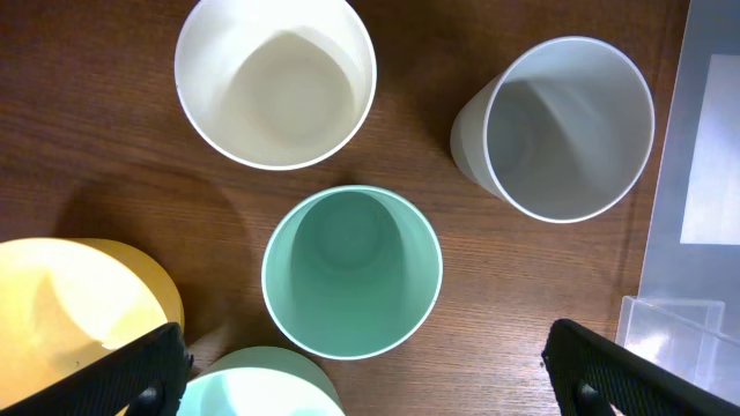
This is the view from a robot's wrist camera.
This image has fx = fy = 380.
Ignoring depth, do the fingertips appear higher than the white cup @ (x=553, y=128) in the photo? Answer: No.
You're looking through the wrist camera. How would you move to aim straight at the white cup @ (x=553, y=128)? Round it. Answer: Right: 4 inches and up: 1 inch.
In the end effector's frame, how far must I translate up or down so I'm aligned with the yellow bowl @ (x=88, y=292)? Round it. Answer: Shift 3 inches down.
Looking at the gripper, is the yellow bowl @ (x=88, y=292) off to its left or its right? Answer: Left.
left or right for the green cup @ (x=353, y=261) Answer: Left.
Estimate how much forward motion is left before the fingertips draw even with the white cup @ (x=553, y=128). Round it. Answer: About 6 inches.
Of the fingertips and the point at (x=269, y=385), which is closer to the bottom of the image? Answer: The point at (x=269, y=385) is nearer the bottom of the image than the fingertips.
